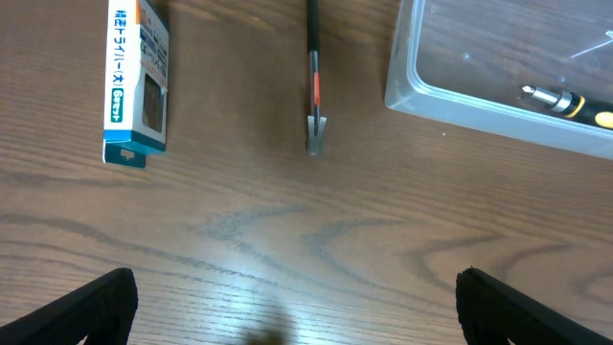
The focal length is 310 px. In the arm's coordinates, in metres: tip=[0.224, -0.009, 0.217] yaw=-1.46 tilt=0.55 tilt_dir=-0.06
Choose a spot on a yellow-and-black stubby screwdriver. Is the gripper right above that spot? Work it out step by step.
Yellow-and-black stubby screwdriver: pixel (584, 110)
Spot straight below the gripper: (285, 223)
Gap right in the picture ≈ 0.328 m
Gap up in the picture ≈ 0.127 m
Picture right, in the arm's axes = (cos(yaw), sin(yaw)) = (cos(-1.46), sin(-1.46)) = (0.111, -0.994)
Picture up, in the arm's axes = (-sin(yaw), cos(yaw)) = (0.994, 0.111)
Move = gap right · picture right + gap up · picture up = 0.328 · (0.111, -0.994) + 0.127 · (0.994, 0.111) = (0.163, -0.312) m
New position = tip + move = (0.224, -0.009) + (0.163, -0.312) = (0.387, -0.321) m
Length of the move = √(0.163² + (-0.312)²) = 0.352 m
Lined up (within 0.02 m)? 0.352 ≥ 0.02, so no
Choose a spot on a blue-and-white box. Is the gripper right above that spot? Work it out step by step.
Blue-and-white box: pixel (137, 32)
Spot straight below the gripper: (285, 223)
Gap right in the picture ≈ -0.123 m
Gap up in the picture ≈ 0.158 m
Picture right, in the arm's axes = (cos(yaw), sin(yaw)) = (cos(-1.46), sin(-1.46)) = (0.111, -0.994)
Picture up, in the arm's axes = (-sin(yaw), cos(yaw)) = (0.994, 0.111)
Move = gap right · picture right + gap up · picture up = -0.123 · (0.111, -0.994) + 0.158 · (0.994, 0.111) = (0.143, 0.140) m
New position = tip + move = (0.224, -0.009) + (0.143, 0.140) = (0.367, 0.131) m
Length of the move = √(0.143² + 0.140²) = 0.200 m
Lined up (within 0.02 m)? 0.200 ≥ 0.02, so no
